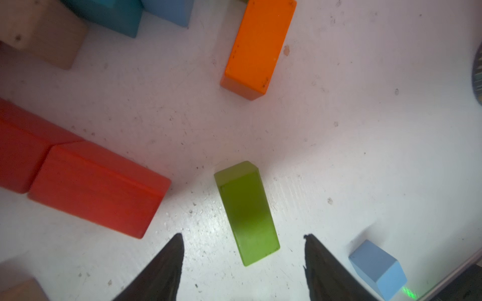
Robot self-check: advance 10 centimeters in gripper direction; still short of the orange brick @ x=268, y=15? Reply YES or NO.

NO

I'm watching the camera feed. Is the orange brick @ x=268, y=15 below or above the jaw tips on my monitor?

above

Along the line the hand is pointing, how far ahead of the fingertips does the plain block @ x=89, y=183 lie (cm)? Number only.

1.1

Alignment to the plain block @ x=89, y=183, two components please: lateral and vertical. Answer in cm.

8.2 to the left, 3.1 up

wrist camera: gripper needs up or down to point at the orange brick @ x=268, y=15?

up

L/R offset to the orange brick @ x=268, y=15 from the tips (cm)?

1.6 to the right

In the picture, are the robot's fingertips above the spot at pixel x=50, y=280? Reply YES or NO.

YES

